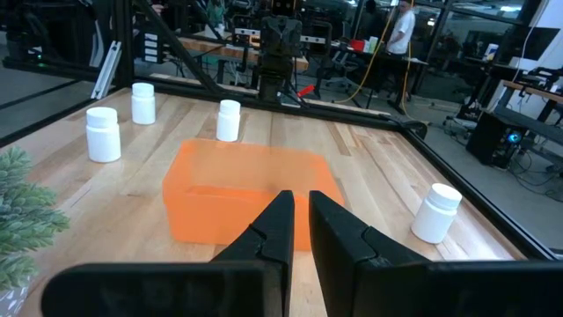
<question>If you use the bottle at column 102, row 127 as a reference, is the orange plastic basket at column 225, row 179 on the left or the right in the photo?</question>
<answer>right</answer>
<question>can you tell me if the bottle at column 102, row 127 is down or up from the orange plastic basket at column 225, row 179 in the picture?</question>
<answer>up</answer>
